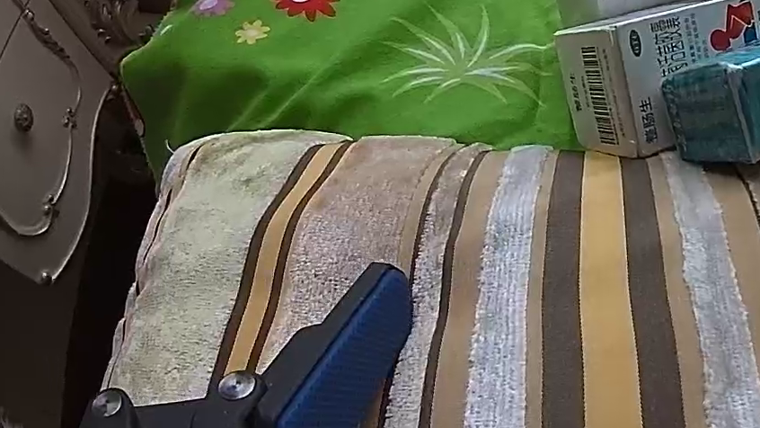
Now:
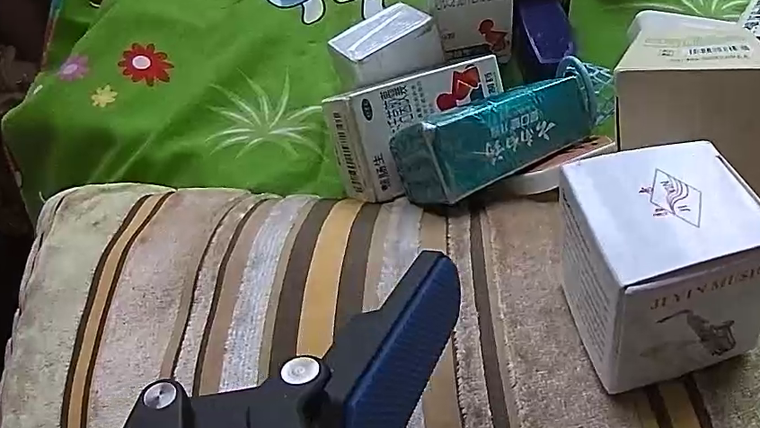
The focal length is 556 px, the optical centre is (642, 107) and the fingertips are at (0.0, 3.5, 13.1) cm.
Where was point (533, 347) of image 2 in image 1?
out of view
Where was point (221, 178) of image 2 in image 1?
[406, 125]
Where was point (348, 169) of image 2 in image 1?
[595, 116]
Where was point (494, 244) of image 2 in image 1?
out of view
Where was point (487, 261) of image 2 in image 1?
out of view
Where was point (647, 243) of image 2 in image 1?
out of view
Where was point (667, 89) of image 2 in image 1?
out of view
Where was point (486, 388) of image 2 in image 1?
out of view
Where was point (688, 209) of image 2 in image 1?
out of view
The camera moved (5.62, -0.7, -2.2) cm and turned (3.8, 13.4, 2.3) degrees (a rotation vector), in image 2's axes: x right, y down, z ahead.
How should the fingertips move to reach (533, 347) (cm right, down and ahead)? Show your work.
Same point in image 1: out of view, so can't triangulate
Estimated depth: about 12.9 cm
Right of the camera: about -2.7 cm
Down from the camera: about 6.0 cm
From the fingertips = (right, down, depth) - fingertips = (-2.7, 6.0, 12.9) - (0.0, 3.5, 13.1) = (-2.7, 2.5, -0.2) cm
Between the fingers? no
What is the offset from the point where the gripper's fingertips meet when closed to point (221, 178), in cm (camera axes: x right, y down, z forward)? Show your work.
Same point in image 1: (406, 125)
Lens distortion: too large to triangulate
Estimated depth: about 19.8 cm
Right of the camera: about -19.2 cm
Down from the camera: about 3.2 cm
From the fingertips = (right, down, depth) - fingertips = (-19.2, 3.2, 19.8) - (0.0, 3.5, 13.1) = (-19.2, -0.3, 6.7) cm
Between the fingers? no
